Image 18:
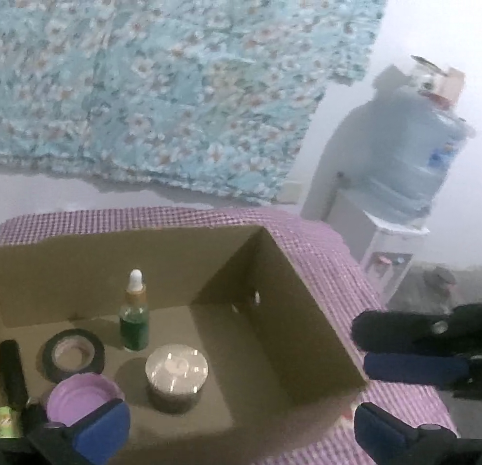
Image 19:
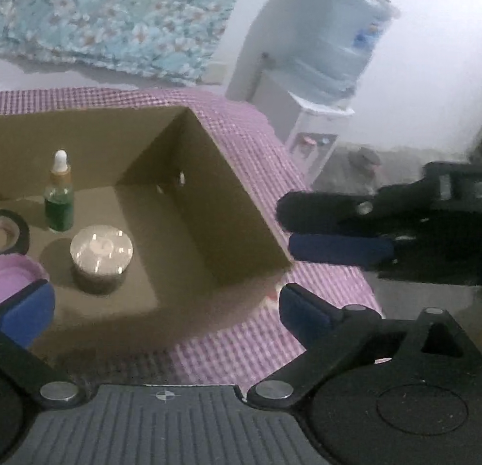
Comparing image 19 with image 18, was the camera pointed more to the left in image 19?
no

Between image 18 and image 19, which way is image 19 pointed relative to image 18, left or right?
right

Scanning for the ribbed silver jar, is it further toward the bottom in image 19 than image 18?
no

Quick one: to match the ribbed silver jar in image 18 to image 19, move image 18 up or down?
up

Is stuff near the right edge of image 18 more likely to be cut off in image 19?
no

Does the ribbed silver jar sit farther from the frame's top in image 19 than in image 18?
no

